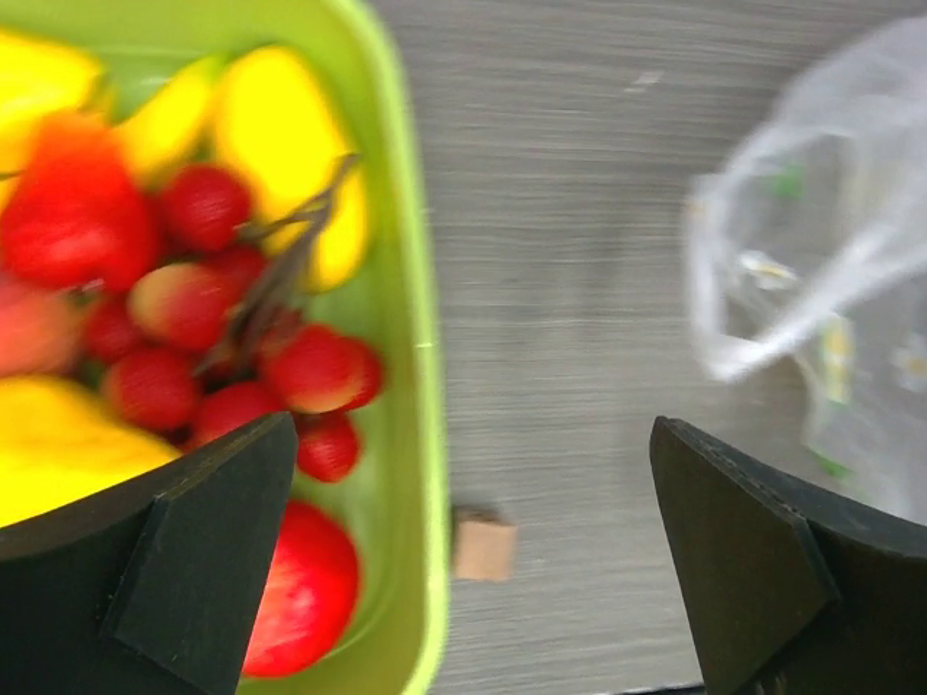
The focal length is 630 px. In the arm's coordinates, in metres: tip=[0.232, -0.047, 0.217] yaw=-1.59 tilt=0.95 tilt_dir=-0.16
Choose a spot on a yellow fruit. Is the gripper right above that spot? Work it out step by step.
Yellow fruit: pixel (23, 448)
Spot straight below the gripper: (414, 409)
Gap right in the picture ~ -0.146 m
Gap up in the picture ~ -0.014 m
Picture right, in the arm's axes = (cos(yaw), sin(yaw)) = (cos(-1.59), sin(-1.59)) = (-0.019, -1.000)
Picture up, in the arm's axes = (-sin(yaw), cos(yaw)) = (1.000, -0.019)
Move = gap right * picture right + gap up * picture up = -0.146 * (-0.019, -1.000) + (-0.014) * (1.000, -0.019) = (-0.011, 0.146) m
Target = tip + move = (0.232, -0.047) + (-0.011, 0.146) = (0.221, 0.099) m
Distance to move = sqrt((-0.011)**2 + 0.146**2) = 0.146 m
Lined up (within 0.02 m)? 0.146 >= 0.02, so no
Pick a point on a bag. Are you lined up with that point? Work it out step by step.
Bag: pixel (890, 223)
Spot straight below the gripper: (414, 409)
Gap right in the picture ~ 0.174 m
Gap up in the picture ~ 0.073 m
Picture right, in the arm's axes = (cos(yaw), sin(yaw)) = (cos(-1.59), sin(-1.59)) = (-0.019, -1.000)
Picture up, in the arm's axes = (-sin(yaw), cos(yaw)) = (1.000, -0.019)
Move = gap right * picture right + gap up * picture up = 0.174 * (-0.019, -1.000) + 0.073 * (1.000, -0.019) = (0.070, -0.175) m
Target = tip + move = (0.232, -0.047) + (0.070, -0.175) = (0.302, -0.222) m
Distance to move = sqrt(0.070**2 + (-0.175)**2) = 0.188 m
Lined up (within 0.02 m)? 0.188 >= 0.02, so no
